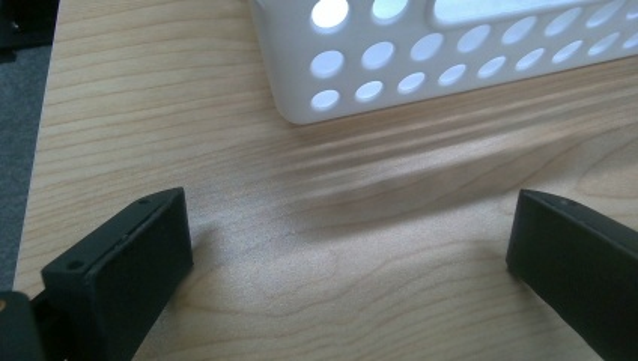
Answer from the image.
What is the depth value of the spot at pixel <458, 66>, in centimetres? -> 10.7
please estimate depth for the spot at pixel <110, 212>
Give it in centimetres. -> 10.8
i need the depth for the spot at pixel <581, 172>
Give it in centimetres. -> 11.5
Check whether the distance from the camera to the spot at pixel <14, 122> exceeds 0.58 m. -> yep
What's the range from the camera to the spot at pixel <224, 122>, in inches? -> 4.9
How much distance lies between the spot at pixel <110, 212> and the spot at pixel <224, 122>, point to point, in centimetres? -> 5.0
